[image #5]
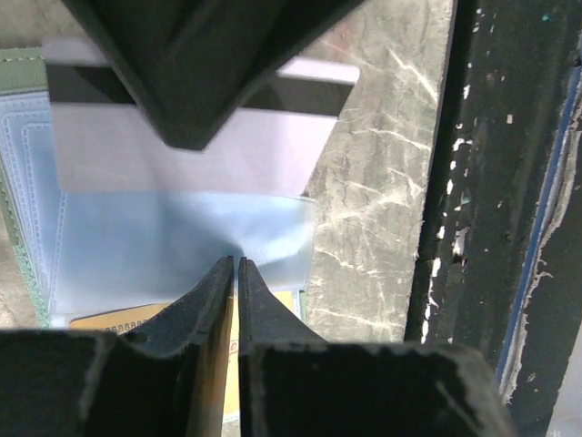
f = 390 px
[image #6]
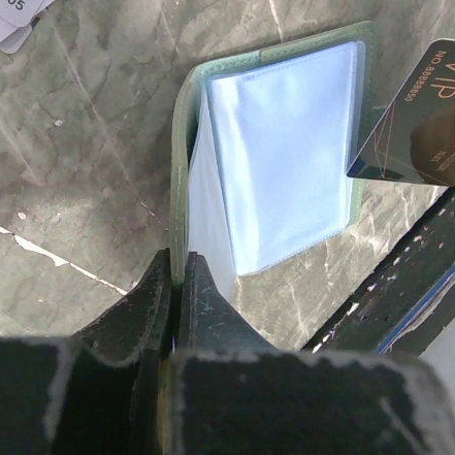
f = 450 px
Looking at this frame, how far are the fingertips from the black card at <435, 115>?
Estimated at 0.109 m.
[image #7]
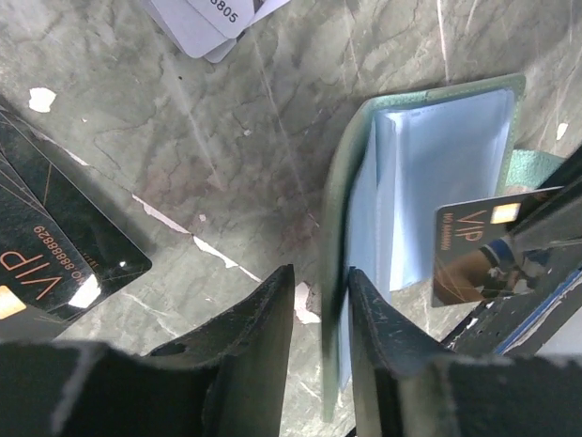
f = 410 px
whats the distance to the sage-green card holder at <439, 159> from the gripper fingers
Around 0.080 m, I'd say.
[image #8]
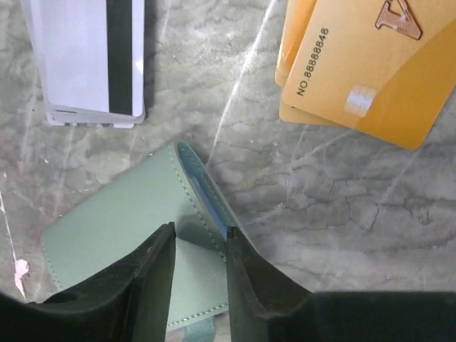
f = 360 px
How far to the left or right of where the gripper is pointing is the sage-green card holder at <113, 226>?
From here, 0.042 m left.
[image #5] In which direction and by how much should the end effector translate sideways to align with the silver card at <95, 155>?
It comes to 0.042 m left.
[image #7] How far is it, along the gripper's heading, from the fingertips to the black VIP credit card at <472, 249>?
Around 0.017 m to go.
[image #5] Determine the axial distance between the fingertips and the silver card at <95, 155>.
0.010 m.
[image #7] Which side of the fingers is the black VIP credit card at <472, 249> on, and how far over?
0.060 m right.
